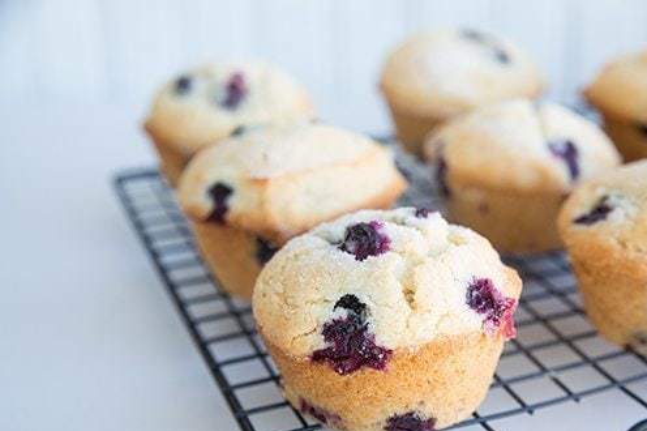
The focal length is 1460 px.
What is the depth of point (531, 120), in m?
0.517
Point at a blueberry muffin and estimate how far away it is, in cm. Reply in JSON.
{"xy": [386, 320], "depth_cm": 38.7}
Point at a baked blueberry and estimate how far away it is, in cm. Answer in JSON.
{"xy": [365, 239], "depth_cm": 40.4}
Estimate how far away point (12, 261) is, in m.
0.529
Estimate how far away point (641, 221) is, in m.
0.439
